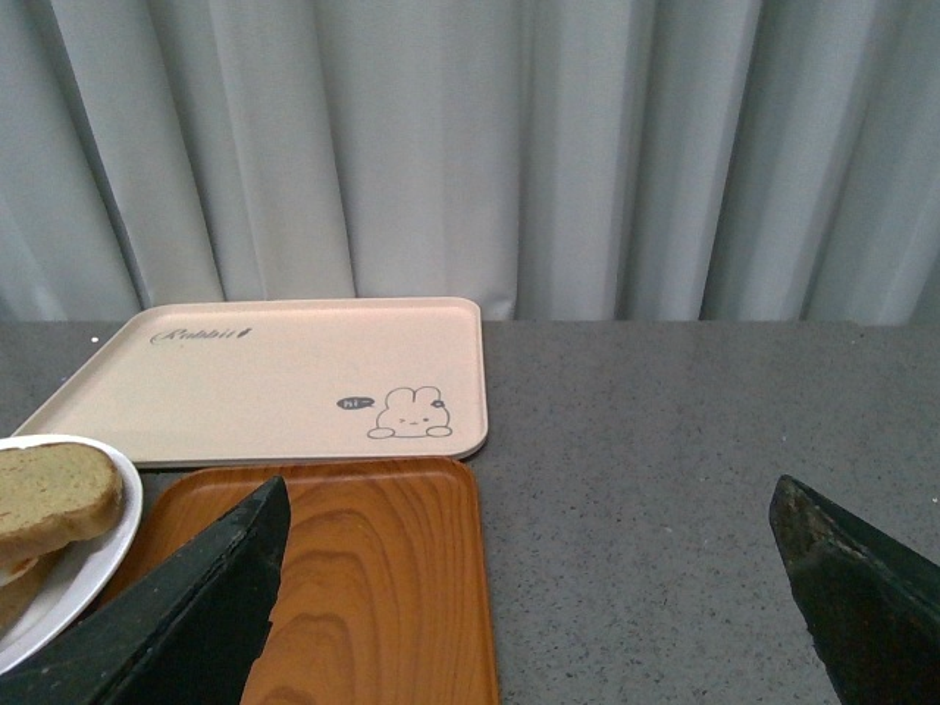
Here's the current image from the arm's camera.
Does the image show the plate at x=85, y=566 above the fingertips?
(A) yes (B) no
(B) no
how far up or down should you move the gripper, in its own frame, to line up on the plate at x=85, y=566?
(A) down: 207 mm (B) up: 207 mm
(A) down: 207 mm
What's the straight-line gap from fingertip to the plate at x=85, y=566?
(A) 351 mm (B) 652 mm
(A) 351 mm
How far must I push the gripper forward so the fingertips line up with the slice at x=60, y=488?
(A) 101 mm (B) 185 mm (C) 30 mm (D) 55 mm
(B) 185 mm
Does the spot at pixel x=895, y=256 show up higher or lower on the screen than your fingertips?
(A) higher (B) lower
(A) higher
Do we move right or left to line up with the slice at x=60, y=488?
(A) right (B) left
(B) left
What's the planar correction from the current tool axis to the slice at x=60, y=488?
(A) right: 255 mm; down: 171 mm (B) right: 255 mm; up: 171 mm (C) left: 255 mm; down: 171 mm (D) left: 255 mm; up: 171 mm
(C) left: 255 mm; down: 171 mm
